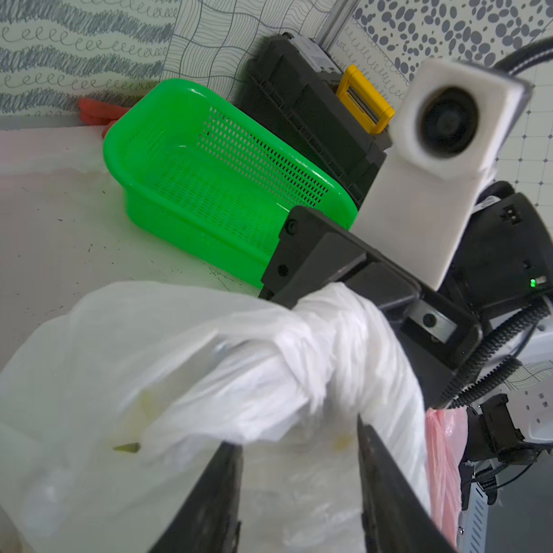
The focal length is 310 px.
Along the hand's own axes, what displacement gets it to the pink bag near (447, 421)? right: 0.13 m; down: 0.15 m; forward: 0.13 m
